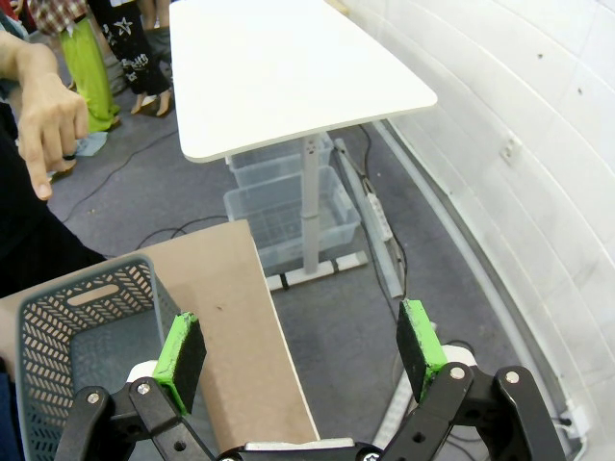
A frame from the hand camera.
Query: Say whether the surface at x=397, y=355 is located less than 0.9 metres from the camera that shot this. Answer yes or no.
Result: no
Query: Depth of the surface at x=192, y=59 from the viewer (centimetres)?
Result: 89.3
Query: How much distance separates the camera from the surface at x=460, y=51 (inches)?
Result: 46.4
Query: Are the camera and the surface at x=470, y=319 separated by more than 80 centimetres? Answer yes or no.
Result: yes
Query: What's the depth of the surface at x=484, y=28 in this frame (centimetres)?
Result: 100.1
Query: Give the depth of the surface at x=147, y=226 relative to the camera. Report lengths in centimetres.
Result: 168.4
